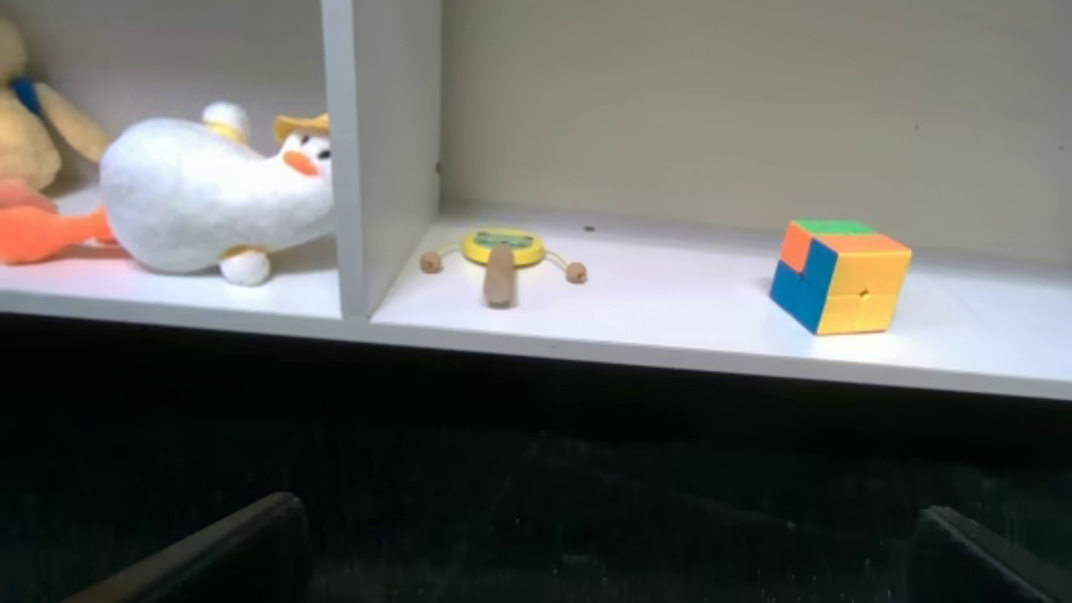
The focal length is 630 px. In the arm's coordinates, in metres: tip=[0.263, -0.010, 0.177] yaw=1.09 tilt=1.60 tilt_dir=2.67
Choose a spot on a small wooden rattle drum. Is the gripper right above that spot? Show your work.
Small wooden rattle drum: at (500, 265)
Spot straight below the gripper: below the picture
Gap right in the picture ≈ -0.066 m
Gap up in the picture ≈ 0.282 m
Picture right, in the arm's axes = (cos(yaw), sin(yaw)) = (cos(1.09), sin(1.09)) = (0.462, 0.887)
Picture up, in the arm's axes = (-sin(yaw), cos(yaw)) = (-0.887, 0.462)
Move = gap right × picture right + gap up × picture up = -0.066 × (0.462, 0.887) + 0.282 × (-0.887, 0.462) = (-0.281, 0.072) m
Target = tip + move = (0.263, -0.010) + (-0.281, 0.072) = (-0.018, 0.062) m
Distance to move = √((-0.281)² + 0.072²) = 0.290 m
Lined up (within 0.02 m)? 0.290 ≥ 0.02, so no
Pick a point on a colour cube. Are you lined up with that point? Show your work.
Colour cube: at (839, 274)
Spot straight below the gripper: below the picture
Gap right in the picture ≈ 0.128 m
Gap up in the picture ≈ 0.252 m
Picture right, in the arm's axes = (cos(yaw), sin(yaw)) = (cos(1.09), sin(1.09)) = (0.462, 0.887)
Picture up, in the arm's axes = (-sin(yaw), cos(yaw)) = (-0.887, 0.462)
Move = gap right × picture right + gap up × picture up = 0.128 × (0.462, 0.887) + 0.252 × (-0.887, 0.462) = (-0.164, 0.230) m
Target = tip + move = (0.263, -0.010) + (-0.164, 0.230) = (0.099, 0.220) m
Distance to move = √((-0.164)² + 0.230²) = 0.282 m
Lined up (within 0.02 m)? 0.282 ≥ 0.02, so no
